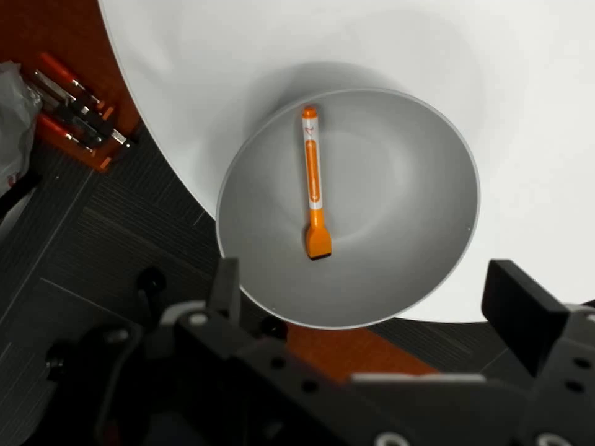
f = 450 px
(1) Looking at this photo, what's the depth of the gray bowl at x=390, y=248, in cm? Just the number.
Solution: 36.4
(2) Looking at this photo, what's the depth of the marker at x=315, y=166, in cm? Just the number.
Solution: 31.5
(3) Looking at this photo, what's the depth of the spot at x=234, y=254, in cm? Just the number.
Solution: 29.5
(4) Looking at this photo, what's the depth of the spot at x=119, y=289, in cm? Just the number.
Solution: 121.7
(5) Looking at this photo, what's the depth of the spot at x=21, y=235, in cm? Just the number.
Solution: 111.2
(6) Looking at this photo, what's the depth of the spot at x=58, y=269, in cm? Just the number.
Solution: 116.7
